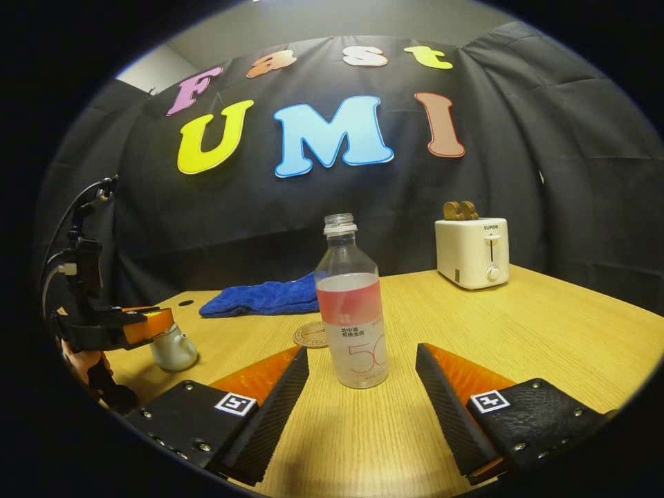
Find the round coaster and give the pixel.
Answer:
[312,335]

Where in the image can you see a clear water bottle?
(352, 312)

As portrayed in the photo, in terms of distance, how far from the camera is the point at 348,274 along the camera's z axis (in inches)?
6.58

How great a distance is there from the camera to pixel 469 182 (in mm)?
567

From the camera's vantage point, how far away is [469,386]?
72mm

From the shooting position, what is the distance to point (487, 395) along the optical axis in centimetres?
5.4

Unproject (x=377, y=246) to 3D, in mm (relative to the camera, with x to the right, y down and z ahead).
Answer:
(132, -8, 636)

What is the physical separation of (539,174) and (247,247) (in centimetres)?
111.4

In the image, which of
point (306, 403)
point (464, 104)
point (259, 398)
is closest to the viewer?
point (259, 398)

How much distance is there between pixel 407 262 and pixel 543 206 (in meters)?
0.62

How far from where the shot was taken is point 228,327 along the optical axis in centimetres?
39.6

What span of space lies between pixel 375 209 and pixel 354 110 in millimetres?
392

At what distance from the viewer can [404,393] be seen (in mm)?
163

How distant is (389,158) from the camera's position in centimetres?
59.2

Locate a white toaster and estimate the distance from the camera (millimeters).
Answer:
(473, 253), 363 millimeters

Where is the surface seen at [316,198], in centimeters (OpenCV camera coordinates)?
(-4.8, -17.0, 63.5)

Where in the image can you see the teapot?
(173, 352)

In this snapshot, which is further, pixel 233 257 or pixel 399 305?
pixel 233 257

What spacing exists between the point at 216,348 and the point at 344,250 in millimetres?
312

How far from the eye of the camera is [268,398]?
0.08m

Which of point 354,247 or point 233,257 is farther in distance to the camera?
point 233,257
